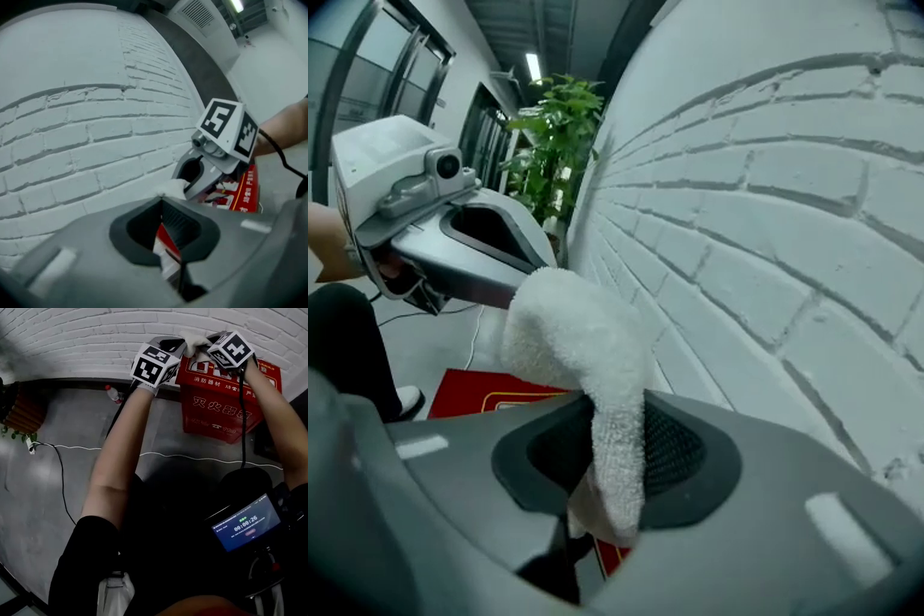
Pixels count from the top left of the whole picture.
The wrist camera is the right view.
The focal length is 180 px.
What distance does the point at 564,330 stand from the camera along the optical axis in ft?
0.306

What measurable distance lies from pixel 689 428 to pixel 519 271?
4.31 inches

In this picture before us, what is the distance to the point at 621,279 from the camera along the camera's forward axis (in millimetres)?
437

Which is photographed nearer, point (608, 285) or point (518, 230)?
point (518, 230)

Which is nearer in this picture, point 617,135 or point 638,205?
point 638,205

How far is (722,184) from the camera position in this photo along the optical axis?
17.4 centimetres

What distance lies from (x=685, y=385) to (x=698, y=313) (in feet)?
0.296

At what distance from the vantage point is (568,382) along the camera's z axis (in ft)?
0.338

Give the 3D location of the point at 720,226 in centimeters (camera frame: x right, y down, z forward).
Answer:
(11.9, -9.3, 17.9)

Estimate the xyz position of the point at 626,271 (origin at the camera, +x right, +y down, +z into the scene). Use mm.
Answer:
(24, -86, 418)

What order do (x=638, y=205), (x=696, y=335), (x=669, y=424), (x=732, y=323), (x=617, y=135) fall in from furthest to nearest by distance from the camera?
1. (x=617, y=135)
2. (x=638, y=205)
3. (x=696, y=335)
4. (x=732, y=323)
5. (x=669, y=424)

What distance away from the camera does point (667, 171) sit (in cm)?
29.1

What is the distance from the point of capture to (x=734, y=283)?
159mm

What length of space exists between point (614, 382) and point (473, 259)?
0.100 metres

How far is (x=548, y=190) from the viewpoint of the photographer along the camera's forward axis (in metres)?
1.016

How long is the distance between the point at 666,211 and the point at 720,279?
0.177 metres

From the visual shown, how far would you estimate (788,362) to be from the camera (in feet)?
0.336
